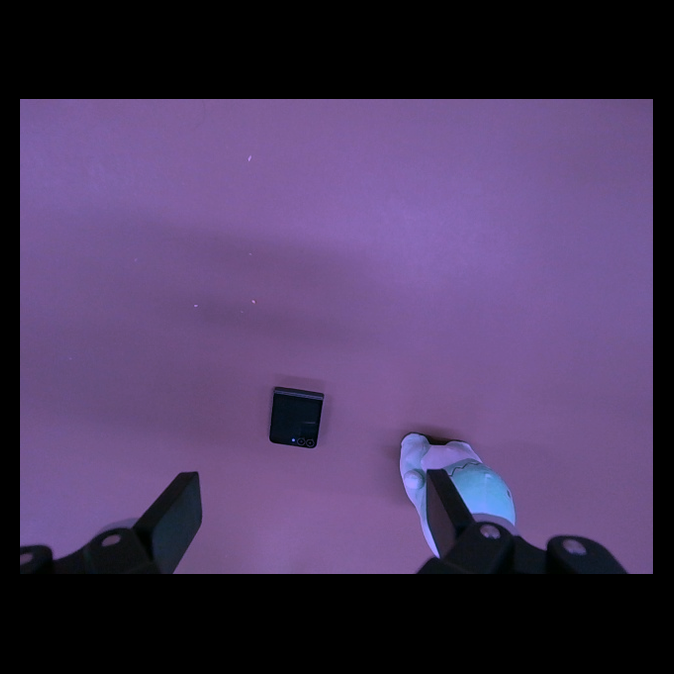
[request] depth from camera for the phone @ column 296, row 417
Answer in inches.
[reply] 21.6 inches.
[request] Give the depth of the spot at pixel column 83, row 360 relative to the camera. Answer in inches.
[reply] 21.6 inches.
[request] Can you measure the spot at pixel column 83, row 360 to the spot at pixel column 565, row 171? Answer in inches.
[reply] 27.5 inches.
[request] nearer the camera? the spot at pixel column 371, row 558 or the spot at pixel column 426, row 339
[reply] The spot at pixel column 426, row 339.
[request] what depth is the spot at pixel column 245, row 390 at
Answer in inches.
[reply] 21.8 inches.
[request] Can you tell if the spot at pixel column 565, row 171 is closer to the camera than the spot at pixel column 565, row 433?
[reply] Yes.
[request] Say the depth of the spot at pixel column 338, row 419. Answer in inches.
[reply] 22.1 inches.
